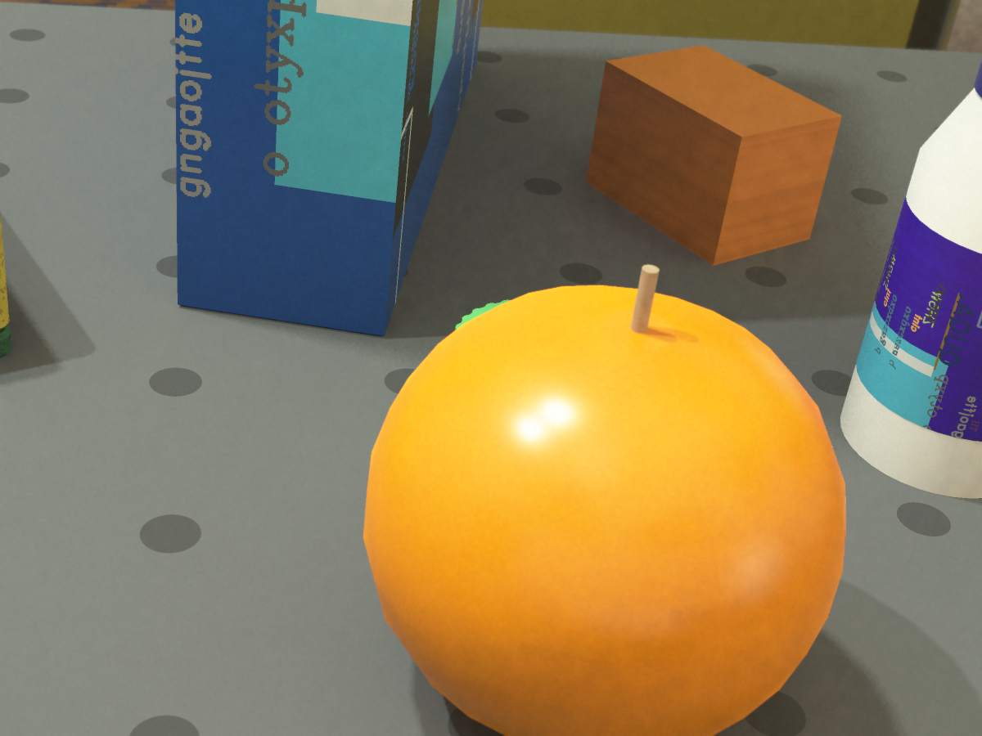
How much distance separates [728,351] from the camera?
21.1 centimetres

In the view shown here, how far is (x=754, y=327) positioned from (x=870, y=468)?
0.194ft

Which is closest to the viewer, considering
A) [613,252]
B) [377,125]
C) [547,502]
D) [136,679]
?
[547,502]

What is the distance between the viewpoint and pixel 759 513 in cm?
19.6

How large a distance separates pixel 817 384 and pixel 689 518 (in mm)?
155

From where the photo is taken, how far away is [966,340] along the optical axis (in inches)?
11.27

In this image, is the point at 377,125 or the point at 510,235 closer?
the point at 377,125

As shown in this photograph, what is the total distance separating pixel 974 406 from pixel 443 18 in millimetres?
161

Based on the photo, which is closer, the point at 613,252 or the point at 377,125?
the point at 377,125

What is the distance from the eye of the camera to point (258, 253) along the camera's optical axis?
1.066 feet

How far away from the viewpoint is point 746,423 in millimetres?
201

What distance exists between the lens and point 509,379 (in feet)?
0.668

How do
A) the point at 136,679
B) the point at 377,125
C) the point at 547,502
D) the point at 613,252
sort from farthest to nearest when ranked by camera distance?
1. the point at 613,252
2. the point at 377,125
3. the point at 136,679
4. the point at 547,502

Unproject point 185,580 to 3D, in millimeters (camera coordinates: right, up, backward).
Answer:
(-55, -38, -257)

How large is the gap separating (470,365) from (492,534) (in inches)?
1.07

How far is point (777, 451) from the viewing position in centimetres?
20.1

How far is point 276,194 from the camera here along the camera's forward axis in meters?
0.316

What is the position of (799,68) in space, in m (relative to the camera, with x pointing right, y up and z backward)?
(0.114, 0.111, -0.524)

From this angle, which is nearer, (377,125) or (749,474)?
(749,474)

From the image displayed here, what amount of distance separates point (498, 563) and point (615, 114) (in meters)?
0.231

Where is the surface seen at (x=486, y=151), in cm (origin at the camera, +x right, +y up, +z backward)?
(-0.1, 6.6, -43.0)

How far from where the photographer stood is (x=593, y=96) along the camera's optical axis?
477mm

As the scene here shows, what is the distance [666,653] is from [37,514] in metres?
0.132
